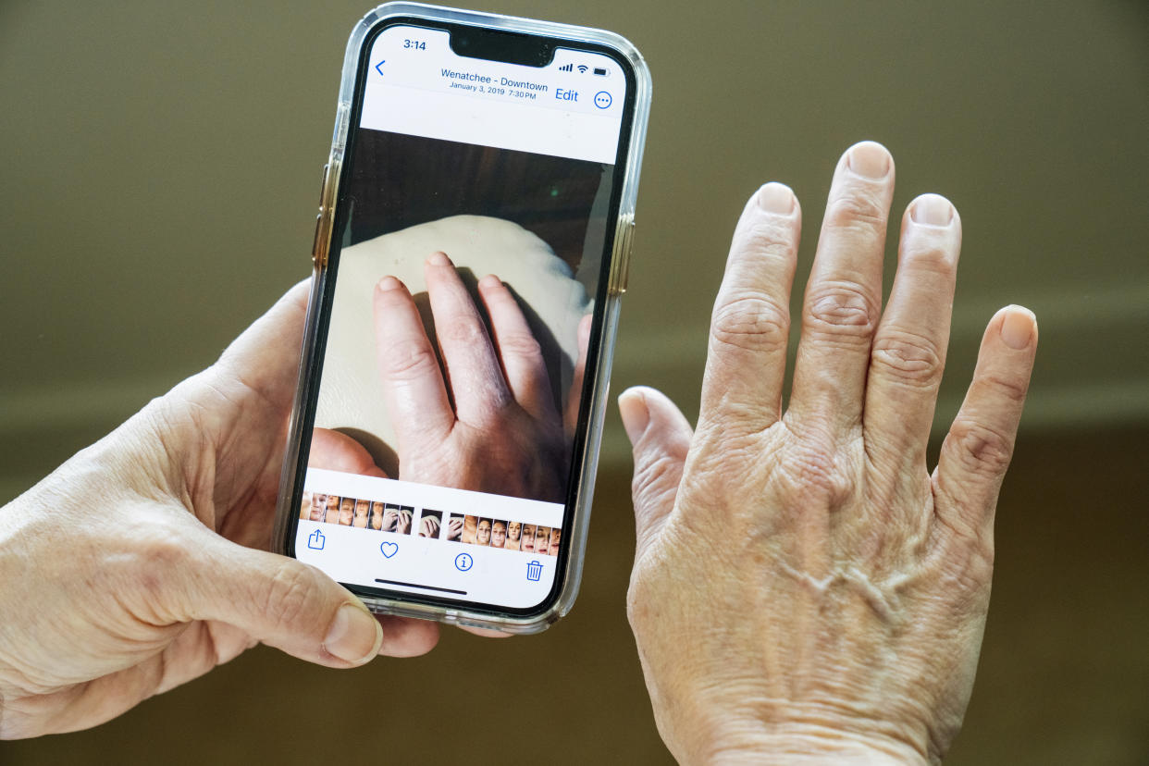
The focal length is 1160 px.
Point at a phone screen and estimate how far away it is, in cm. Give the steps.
Location: (461, 316)
Endpoints: (419, 600), (507, 36)
Size in the image = √((507 - 419)² + (600 - 36)²) = 571 px
True size ≈ 13.8 cm
Distance from the camera = focal length × true size / size in the image = 1160 × 13.8 / 571 = 28.0 cm
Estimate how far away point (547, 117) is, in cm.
28.0
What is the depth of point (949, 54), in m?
0.380
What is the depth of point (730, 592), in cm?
26.0
